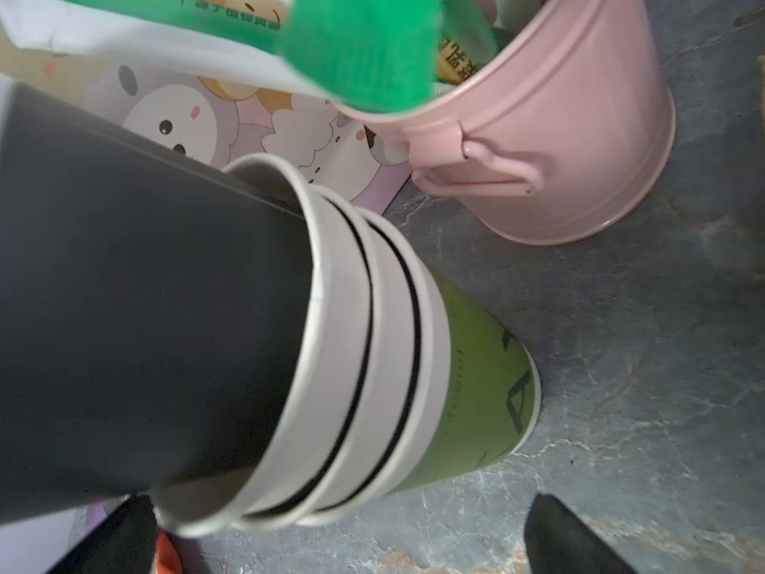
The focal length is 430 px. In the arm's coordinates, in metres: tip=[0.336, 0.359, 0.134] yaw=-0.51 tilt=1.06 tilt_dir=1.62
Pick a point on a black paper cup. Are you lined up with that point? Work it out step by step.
Black paper cup: at (118, 316)
Spot straight below the gripper: (338, 522)
Error right in the image ≈ 0.005 m (as if seen from straight overhead; perspective puts the point's pixel left of the landing spot)
Error up in the image ≈ 0.032 m
Image right, in the arm's axes = (cos(yaw), sin(yaw)) = (cos(-0.51), sin(-0.51)) = (0.873, -0.488)
Image up, in the arm's axes = (-sin(yaw), cos(yaw)) = (0.488, 0.873)
Move = error right × image right + error up × image up = 0.005 × (0.873, -0.488) + 0.032 × (0.488, 0.873) = (0.020, 0.025) m
New position = tip + move = (0.336, 0.359) + (0.020, 0.025) = (0.356, 0.384) m
Distance to move = √(0.020² + 0.025²) = 0.032 m
Lined up (within 0.02 m)? 0.032 ≥ 0.02, so no
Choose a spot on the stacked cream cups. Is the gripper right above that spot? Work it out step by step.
Stacked cream cups: at (344, 369)
Spot straight below the gripper: (338, 522)
Error right in the image ≈ 0.017 m
Error up in the image ≈ 0.028 m
Image right, in the arm's axes = (cos(yaw), sin(yaw)) = (cos(-0.51), sin(-0.51)) = (0.873, -0.488)
Image up, in the arm's axes = (-sin(yaw), cos(yaw)) = (0.488, 0.873)
Move = error right × image right + error up × image up = 0.017 × (0.873, -0.488) + 0.028 × (0.488, 0.873) = (0.029, 0.016) m
New position = tip + move = (0.336, 0.359) + (0.029, 0.016) = (0.365, 0.375) m
Distance to move = √(0.029² + 0.016²) = 0.033 m
Lined up (within 0.02 m)? 0.033 ≥ 0.02, so no
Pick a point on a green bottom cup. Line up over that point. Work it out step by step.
Green bottom cup: at (483, 383)
Spot straight below the gripper: (338, 522)
Error right in the image ≈ 0.014 m
Error up in the image ≈ 0.033 m
Image right, in the arm's axes = (cos(yaw), sin(yaw)) = (cos(-0.51), sin(-0.51)) = (0.873, -0.488)
Image up, in the arm's axes = (-sin(yaw), cos(yaw)) = (0.488, 0.873)
Move = error right × image right + error up × image up = 0.014 × (0.873, -0.488) + 0.033 × (0.488, 0.873) = (0.028, 0.022) m
New position = tip + move = (0.336, 0.359) + (0.028, 0.022) = (0.364, 0.381) m
Distance to move = √(0.028² + 0.022²) = 0.036 m
Already lined up (within 0.02 m)? 0.036 ≥ 0.02, so no
